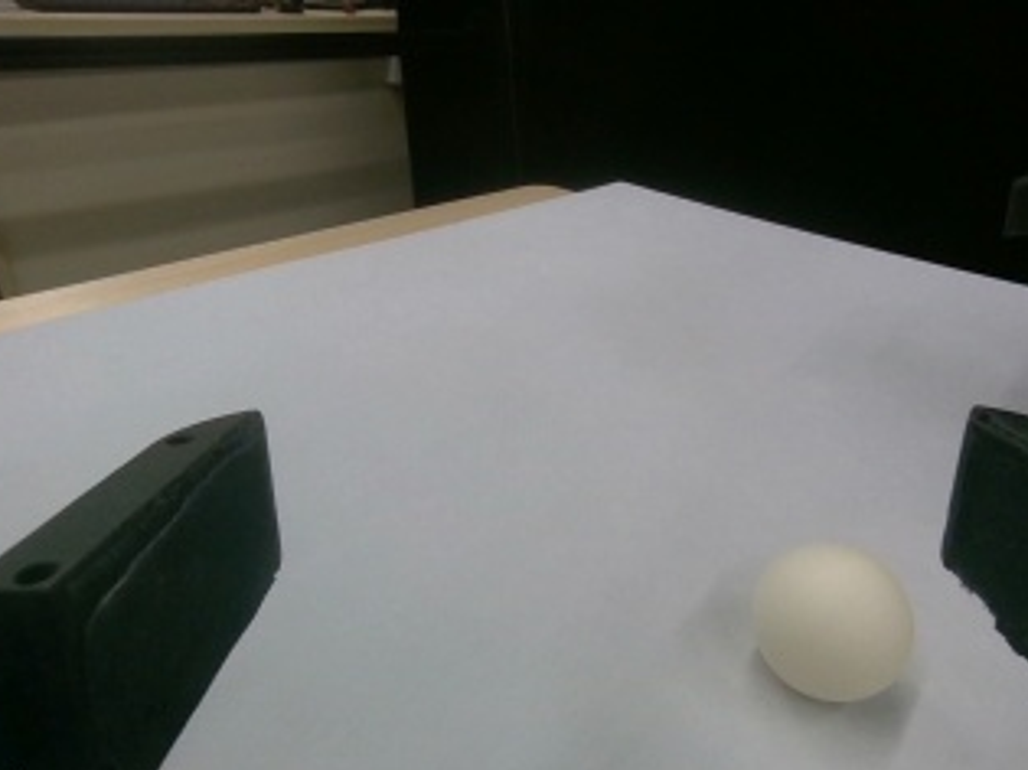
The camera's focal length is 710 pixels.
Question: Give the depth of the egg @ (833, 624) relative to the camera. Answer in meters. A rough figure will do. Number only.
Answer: 0.18

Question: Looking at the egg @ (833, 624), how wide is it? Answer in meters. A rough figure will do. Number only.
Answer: 0.04

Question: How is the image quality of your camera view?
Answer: The image is dim and somewhat soft, with little fine detail.

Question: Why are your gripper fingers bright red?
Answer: They aren't red; they're dark, nearly black.

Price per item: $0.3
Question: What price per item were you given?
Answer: The price given is $0.3 per item.

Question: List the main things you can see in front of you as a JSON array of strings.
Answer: ["round off-white object", "white table covering", "light wooden edge", "two dark gripper fingers", "pale shelf or cabinet in the background", "black background area"]

